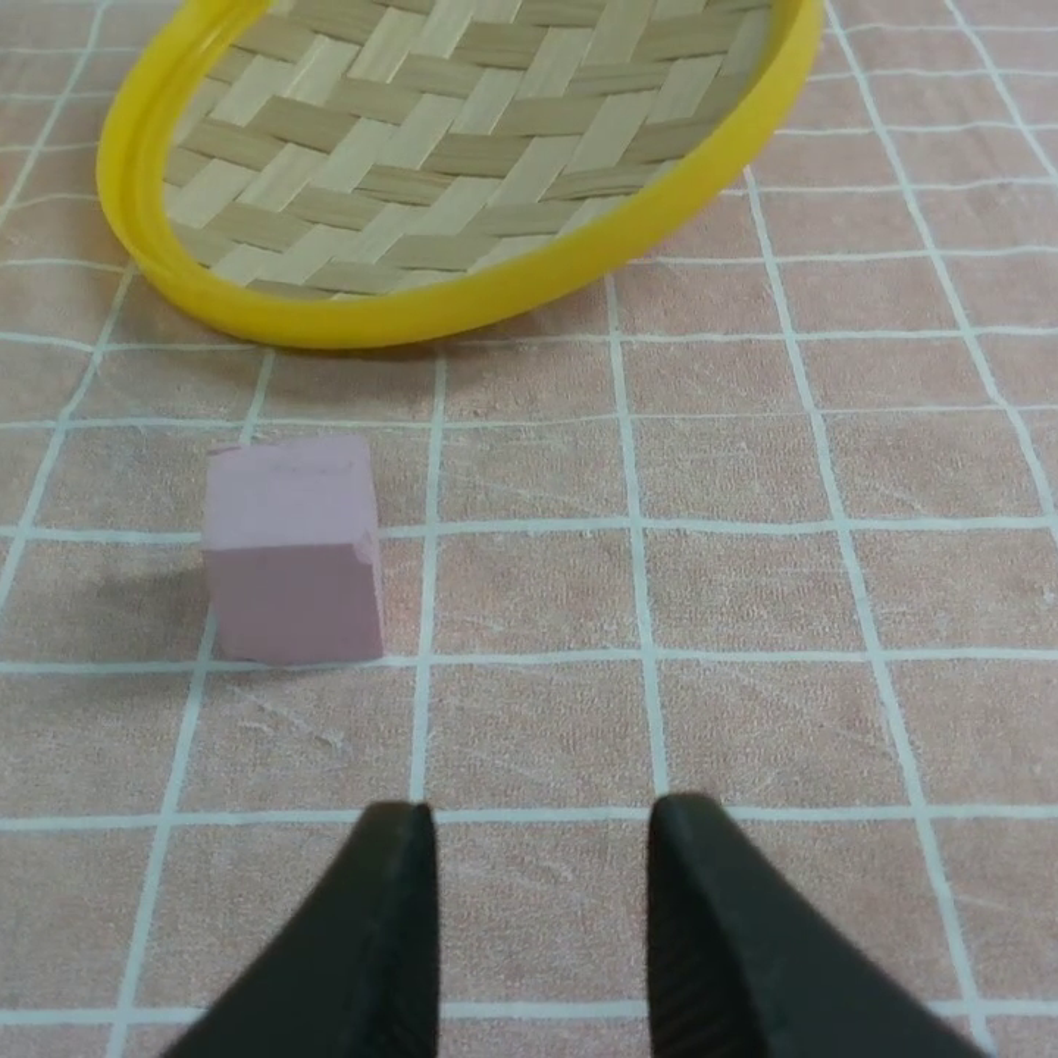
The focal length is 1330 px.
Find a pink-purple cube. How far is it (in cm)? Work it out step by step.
Position in the image: (288, 523)
Edges: (284, 443), (298, 663)
Size in pixels = √((298 − 284)² + (663 − 443)²) = 220 px
Physical size ≈ 4.7 cm
Distance = focal length × physical size / size in pixels = 1330 × 4.7 / 220 = 28.4 cm
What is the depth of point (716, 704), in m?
0.274
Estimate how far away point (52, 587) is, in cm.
30.4
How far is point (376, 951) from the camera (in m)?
0.087
